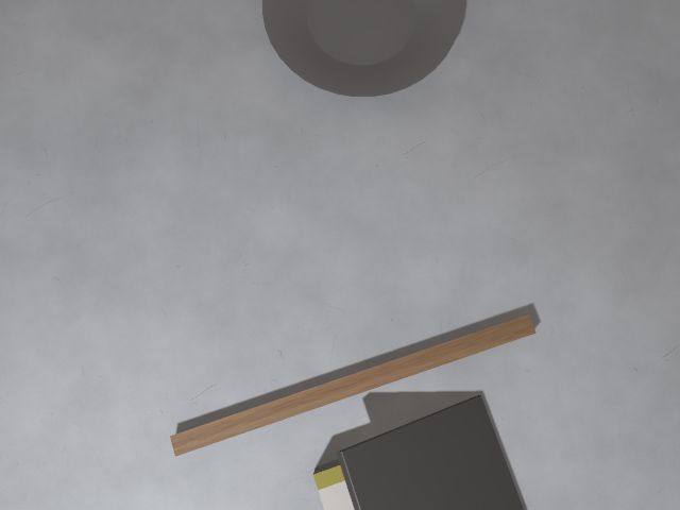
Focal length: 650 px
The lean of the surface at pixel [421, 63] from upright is 67 degrees.
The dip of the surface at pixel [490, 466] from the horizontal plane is 31 degrees.
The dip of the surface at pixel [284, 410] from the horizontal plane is 0 degrees.
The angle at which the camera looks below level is 78 degrees.
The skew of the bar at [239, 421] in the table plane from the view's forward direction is 70 degrees.
